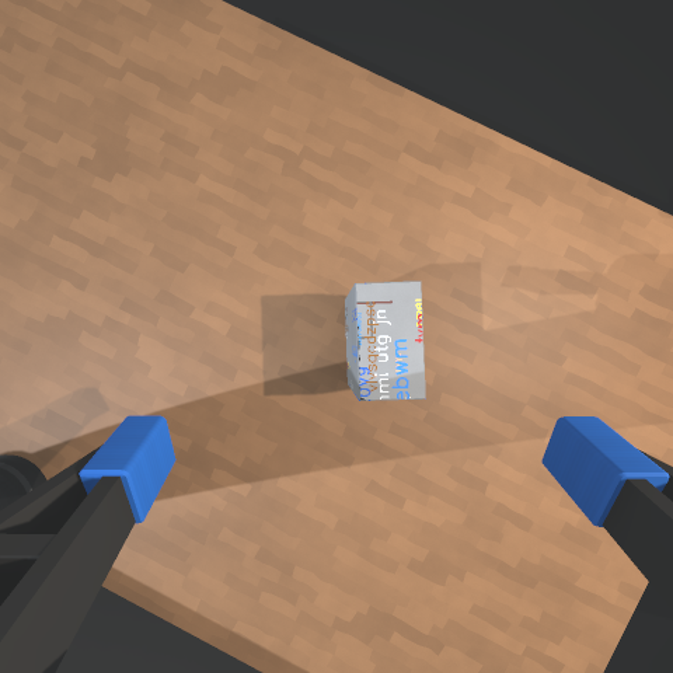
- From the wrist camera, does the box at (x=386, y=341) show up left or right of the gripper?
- right
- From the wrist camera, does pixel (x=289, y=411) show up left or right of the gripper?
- left
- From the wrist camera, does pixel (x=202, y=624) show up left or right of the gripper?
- left
